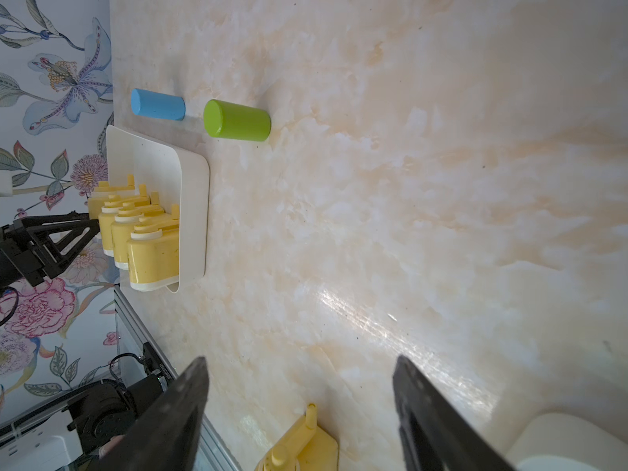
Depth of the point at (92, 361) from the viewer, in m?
0.725 m
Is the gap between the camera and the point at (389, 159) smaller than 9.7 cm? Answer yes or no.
no
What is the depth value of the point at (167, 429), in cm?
6.7 cm
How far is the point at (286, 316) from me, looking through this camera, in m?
0.285 m
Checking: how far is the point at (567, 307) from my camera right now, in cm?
15.0 cm
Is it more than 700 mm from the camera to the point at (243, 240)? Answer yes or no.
no
